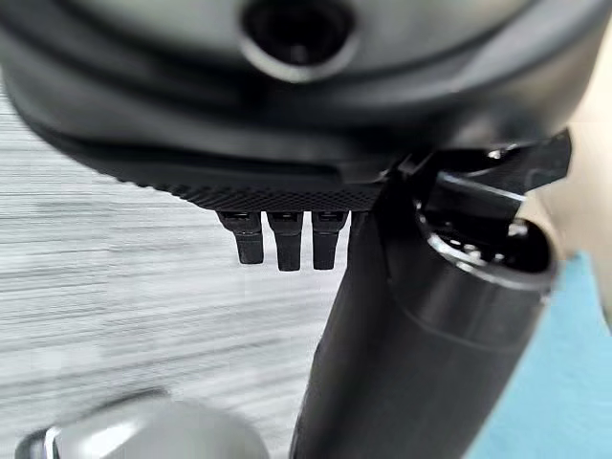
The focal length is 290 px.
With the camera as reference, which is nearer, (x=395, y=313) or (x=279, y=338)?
(x=395, y=313)

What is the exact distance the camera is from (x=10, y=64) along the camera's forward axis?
0.041 metres

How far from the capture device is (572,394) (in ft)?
1.460

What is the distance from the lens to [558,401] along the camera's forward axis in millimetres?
450

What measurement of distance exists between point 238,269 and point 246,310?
0.264 feet

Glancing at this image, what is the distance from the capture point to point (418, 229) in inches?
2.01

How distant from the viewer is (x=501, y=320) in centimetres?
4.8

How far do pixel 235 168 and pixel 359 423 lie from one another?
0.059 meters

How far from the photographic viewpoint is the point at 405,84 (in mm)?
45

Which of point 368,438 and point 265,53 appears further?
point 368,438

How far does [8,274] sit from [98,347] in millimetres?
198

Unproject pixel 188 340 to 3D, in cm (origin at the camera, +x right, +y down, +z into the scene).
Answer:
(-23.4, 17.9, 51.8)

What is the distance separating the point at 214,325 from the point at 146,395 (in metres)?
0.148

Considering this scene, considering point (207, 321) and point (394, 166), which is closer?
point (394, 166)

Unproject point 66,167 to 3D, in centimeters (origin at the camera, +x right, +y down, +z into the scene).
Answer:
(-47.5, -13.7, 54.2)

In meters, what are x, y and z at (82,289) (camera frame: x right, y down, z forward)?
(-0.416, 0.085, 0.508)

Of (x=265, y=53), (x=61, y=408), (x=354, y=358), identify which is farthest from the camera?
(x=61, y=408)

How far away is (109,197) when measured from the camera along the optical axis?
549mm

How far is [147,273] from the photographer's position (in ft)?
1.737

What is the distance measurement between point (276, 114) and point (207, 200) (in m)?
0.048

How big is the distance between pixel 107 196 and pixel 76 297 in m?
0.190

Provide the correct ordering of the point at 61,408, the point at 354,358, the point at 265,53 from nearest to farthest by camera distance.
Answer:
the point at 265,53, the point at 354,358, the point at 61,408

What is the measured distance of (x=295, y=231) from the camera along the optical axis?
0.130 meters
